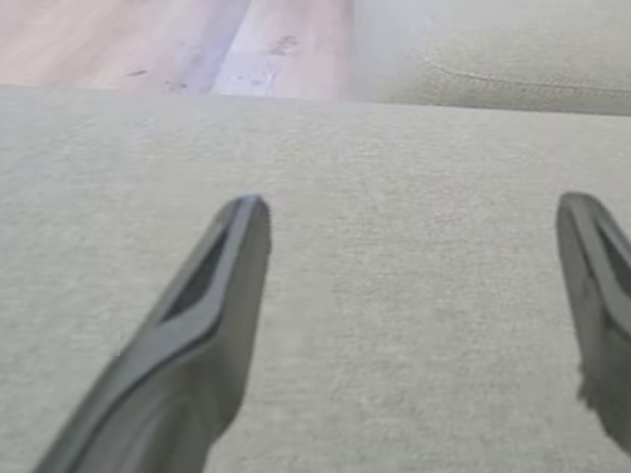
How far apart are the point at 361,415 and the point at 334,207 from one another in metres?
0.115

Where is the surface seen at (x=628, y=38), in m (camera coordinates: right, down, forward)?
(0.296, -0.187, 0.650)

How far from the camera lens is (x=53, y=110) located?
41.6cm

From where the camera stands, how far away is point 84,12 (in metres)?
1.710

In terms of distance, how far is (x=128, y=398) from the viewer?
0.075 meters

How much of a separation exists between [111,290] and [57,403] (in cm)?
5.1

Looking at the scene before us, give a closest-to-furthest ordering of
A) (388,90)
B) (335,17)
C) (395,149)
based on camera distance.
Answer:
(395,149) < (388,90) < (335,17)

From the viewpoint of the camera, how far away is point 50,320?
259 mm

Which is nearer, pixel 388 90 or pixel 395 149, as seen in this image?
pixel 395 149

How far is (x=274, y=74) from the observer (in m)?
1.459

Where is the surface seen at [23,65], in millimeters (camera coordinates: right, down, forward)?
(-544, -325, 1422)

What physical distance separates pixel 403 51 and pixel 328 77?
0.791 metres

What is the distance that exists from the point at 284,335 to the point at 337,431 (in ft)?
0.141

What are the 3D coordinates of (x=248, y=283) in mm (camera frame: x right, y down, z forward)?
(-8, 6, 94)

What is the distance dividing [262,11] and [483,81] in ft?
4.259

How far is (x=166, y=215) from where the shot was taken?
1.023 ft

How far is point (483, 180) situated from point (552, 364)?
121 mm

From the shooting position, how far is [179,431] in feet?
0.255

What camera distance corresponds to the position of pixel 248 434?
0.221 metres

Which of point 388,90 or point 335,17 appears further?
point 335,17

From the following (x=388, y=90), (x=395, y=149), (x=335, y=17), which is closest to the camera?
(x=395, y=149)

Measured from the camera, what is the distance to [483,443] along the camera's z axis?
0.218 meters

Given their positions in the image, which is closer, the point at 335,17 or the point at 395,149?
the point at 395,149
